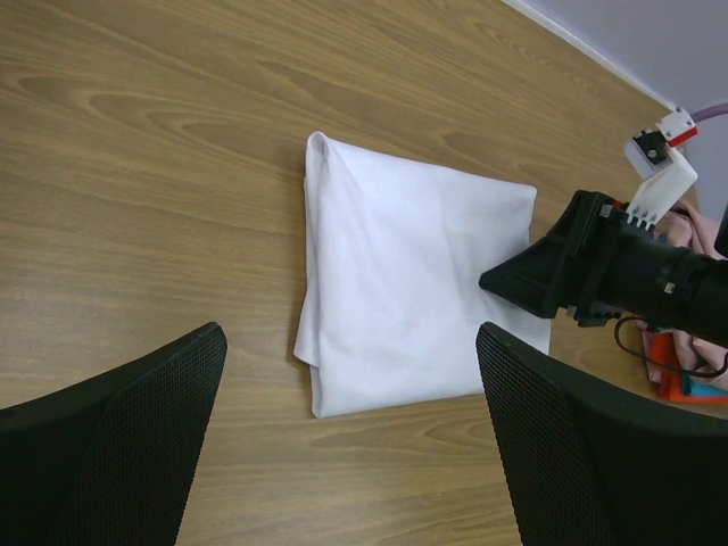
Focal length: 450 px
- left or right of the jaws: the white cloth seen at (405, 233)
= right
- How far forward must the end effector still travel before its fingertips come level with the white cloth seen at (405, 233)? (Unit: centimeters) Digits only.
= 18.7
